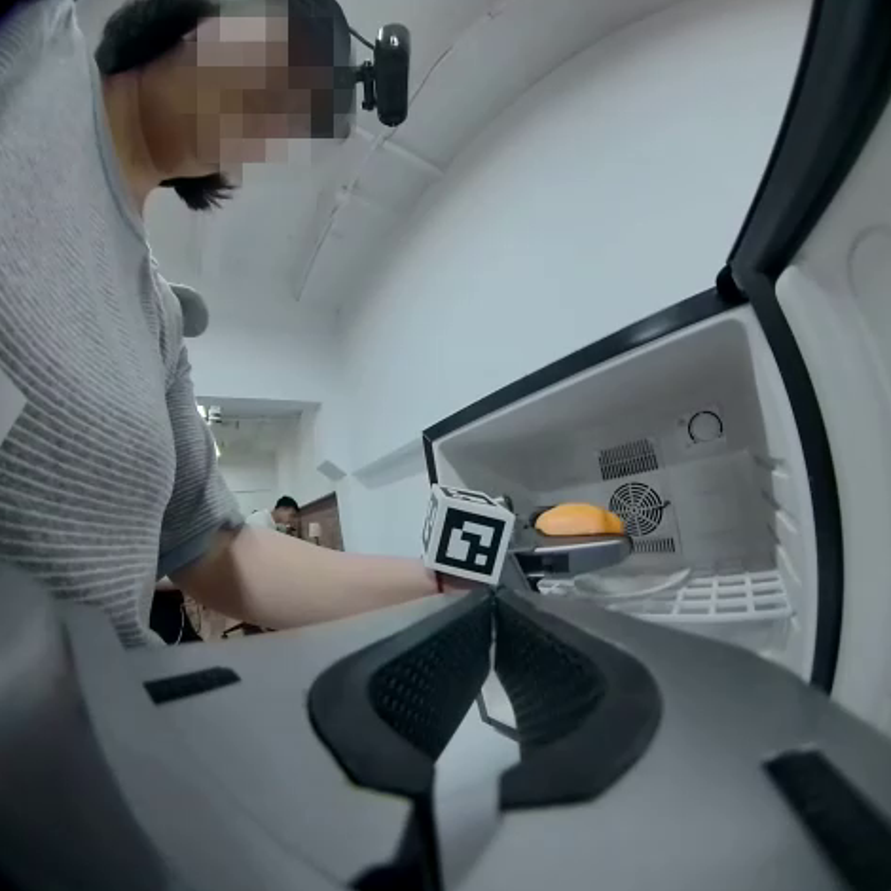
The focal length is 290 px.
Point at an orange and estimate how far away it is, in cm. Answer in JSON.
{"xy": [577, 520], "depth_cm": 27.3}
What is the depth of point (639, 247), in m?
0.687
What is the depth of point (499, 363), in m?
1.111
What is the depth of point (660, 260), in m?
0.652
